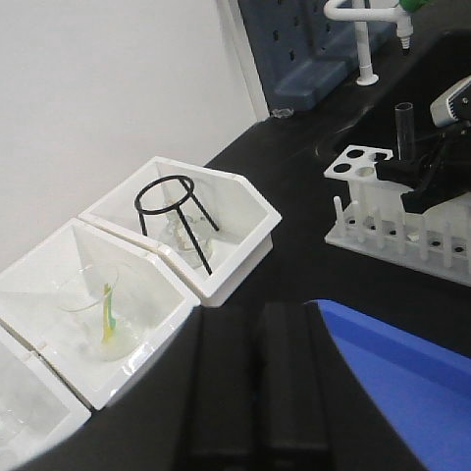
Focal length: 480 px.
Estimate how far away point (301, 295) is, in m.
0.604
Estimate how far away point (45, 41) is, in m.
0.649
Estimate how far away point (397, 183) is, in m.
0.547
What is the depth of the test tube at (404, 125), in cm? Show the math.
Real size ≈ 6.3 cm
Endpoints: (403, 102), (406, 160)
Size in pixels = sqrt((406 - 403)^2 + (160 - 102)^2) = 58 px
Depth = focal length * real size / size in pixels = 480 * 6.3 / 58 = 52.1 cm
